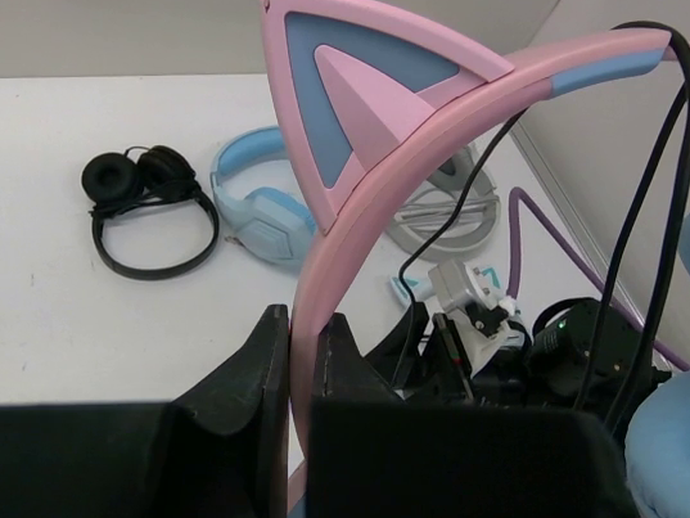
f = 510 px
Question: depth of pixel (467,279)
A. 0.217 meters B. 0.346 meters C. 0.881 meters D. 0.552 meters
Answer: B

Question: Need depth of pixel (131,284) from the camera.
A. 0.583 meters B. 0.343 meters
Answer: A

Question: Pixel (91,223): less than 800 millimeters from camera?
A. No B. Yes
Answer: B

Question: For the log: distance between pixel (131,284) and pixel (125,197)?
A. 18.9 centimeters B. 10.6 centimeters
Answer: B

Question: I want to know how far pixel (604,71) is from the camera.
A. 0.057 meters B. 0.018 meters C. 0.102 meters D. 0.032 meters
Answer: C

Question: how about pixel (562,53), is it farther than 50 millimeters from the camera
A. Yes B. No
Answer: A

